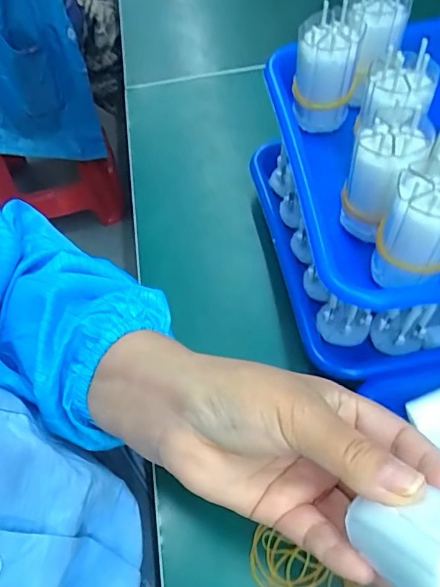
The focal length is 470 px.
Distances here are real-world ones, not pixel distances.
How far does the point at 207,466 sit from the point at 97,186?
134.2 centimetres

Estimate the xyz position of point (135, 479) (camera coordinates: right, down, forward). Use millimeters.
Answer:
(-57, 126, 292)

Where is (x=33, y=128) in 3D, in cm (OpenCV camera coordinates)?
(-49.3, -40.7, 132.4)

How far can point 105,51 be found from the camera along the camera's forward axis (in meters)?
1.198

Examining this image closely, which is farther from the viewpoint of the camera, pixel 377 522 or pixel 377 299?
pixel 377 299

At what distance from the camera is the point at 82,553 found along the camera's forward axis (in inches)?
10.32

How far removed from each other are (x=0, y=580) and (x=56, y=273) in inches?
6.81

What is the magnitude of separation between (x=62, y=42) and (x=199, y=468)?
1.172 metres

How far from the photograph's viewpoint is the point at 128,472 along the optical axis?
0.293 m

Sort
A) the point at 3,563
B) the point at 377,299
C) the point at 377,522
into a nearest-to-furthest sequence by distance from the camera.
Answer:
the point at 377,522 < the point at 3,563 < the point at 377,299

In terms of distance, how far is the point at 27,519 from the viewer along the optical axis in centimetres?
21.3

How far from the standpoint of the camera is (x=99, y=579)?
0.253 meters

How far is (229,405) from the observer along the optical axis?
0.203m

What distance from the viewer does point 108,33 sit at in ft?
3.897

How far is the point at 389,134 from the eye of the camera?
0.877 ft

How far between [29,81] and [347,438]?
1285 millimetres

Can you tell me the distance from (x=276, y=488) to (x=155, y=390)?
77 mm

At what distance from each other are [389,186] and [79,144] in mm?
1223

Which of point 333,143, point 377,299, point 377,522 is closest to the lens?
point 377,522

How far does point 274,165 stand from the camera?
1.484 feet

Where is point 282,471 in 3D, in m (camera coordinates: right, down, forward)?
(0.031, 0.092, 0.224)

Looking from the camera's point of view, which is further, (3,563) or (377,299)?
(377,299)
